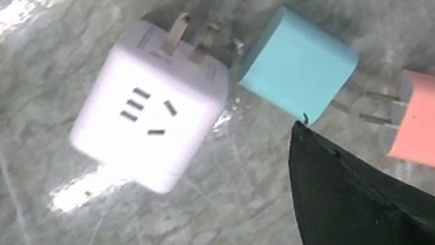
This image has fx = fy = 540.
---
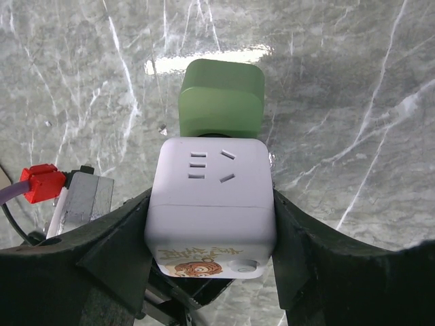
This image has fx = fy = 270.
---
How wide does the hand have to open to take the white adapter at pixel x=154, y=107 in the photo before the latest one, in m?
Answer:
My estimate is 0.055 metres.
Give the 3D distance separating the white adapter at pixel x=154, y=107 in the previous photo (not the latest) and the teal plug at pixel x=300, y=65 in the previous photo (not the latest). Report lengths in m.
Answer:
Estimated: 0.072 metres.
